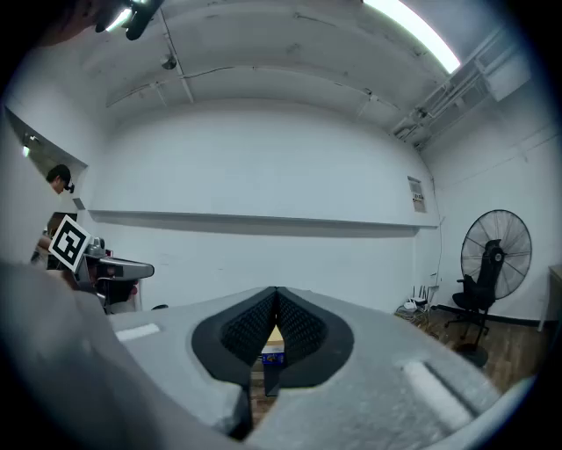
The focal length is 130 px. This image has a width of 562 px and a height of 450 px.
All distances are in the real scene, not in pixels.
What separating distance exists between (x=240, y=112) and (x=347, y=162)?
1401 millimetres

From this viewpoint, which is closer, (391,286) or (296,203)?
(296,203)

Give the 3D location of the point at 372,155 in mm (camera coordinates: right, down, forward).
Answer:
(1207, -898, 1417)

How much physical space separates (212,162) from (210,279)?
3.769ft

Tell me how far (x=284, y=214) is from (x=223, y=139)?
40.97 inches

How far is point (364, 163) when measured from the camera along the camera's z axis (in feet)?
4.495

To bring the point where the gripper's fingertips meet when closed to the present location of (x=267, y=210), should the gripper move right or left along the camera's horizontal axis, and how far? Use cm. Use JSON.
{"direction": "left", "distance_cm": 10.6}

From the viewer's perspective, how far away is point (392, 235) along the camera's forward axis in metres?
1.434

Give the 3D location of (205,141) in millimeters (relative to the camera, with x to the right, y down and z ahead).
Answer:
(-800, -880, 1186)

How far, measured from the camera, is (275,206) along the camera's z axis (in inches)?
45.46

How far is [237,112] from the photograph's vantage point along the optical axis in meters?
1.291

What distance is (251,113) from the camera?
4.289 ft

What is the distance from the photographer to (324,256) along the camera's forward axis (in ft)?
4.268

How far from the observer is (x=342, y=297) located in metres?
1.250

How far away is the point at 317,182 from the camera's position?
1242 mm

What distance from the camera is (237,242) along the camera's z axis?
4.067ft

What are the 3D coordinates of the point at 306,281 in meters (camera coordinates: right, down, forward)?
(0.263, 0.576, 1.244)

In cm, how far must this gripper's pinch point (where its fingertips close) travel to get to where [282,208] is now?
106.8

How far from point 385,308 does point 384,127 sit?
2.720 m

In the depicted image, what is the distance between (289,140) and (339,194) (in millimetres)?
786

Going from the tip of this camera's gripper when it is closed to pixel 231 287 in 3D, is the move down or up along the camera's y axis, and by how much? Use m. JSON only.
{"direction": "down", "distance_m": 0.565}

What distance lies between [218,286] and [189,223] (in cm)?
69.8

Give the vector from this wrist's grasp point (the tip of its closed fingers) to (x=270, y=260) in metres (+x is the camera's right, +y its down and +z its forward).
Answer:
(-0.084, 0.300, 1.137)

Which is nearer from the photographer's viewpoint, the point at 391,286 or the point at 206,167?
the point at 206,167
